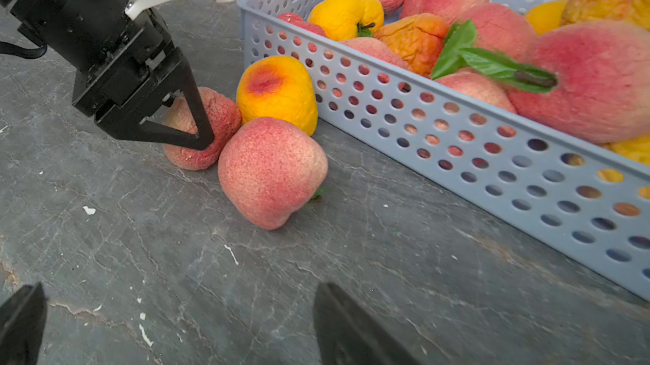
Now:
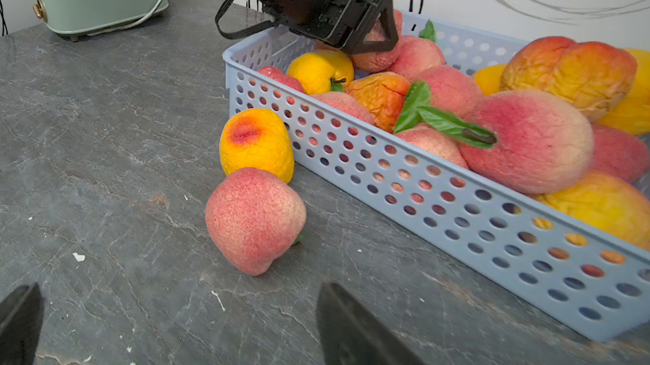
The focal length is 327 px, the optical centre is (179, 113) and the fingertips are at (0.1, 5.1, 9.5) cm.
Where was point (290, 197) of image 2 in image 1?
[310, 147]
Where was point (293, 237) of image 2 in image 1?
[312, 190]
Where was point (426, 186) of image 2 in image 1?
[467, 137]
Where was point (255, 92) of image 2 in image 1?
[272, 41]
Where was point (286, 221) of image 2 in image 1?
[305, 172]
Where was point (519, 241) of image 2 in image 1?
[576, 196]
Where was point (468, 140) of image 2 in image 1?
[521, 83]
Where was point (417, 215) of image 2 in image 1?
[453, 169]
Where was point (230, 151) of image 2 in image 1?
[248, 101]
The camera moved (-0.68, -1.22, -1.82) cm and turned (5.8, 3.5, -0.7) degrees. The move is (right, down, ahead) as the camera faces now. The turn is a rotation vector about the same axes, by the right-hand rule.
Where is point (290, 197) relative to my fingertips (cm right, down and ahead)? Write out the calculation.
Same point in image 1: (310, 147)
Lens distortion: small, but non-square pixels can throw off triangulation
Depth by eye ≈ 22.6 cm
Right of the camera ≈ 7.7 cm
Down from the camera ≈ 5.5 cm
Offset = (right, down, depth) − fingertips = (7.7, 5.5, 22.6) − (0.1, 5.1, 9.5) = (7.6, 0.4, 13.1) cm
Between the fingers? no
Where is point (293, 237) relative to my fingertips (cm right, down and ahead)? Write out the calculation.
Same point in image 1: (312, 190)
Lens distortion: small, but non-square pixels can throw off triangulation
Depth by eye ≈ 22.0 cm
Right of the camera ≈ 7.7 cm
Down from the camera ≈ 7.8 cm
Offset = (right, down, depth) − fingertips = (7.7, 7.8, 22.0) − (0.1, 5.1, 9.5) = (7.6, 2.7, 12.5) cm
Between the fingers? no
